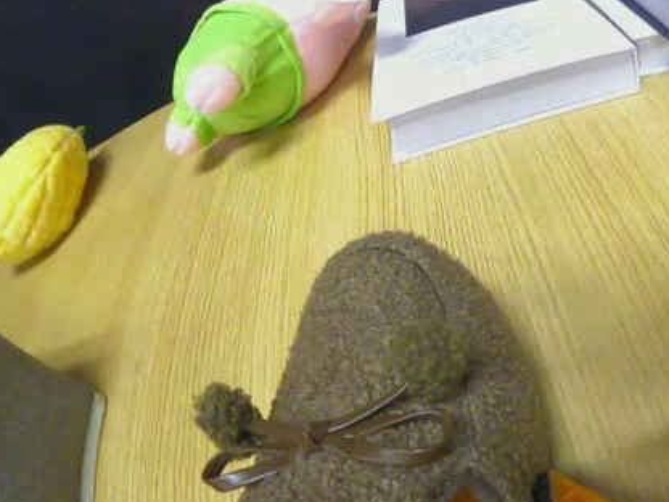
<question>Distance of the point at [510, 226] from the lens?</question>
<answer>It's about 9.4 in away.</answer>
<question>What's the depth of the point at [291, 406] in this frame?</question>
<answer>The camera is 5.9 in from the point at [291, 406].</answer>
<question>How far from the point at [121, 349] is the shoe at [381, 393]?</question>
<answer>About 10.4 in.</answer>
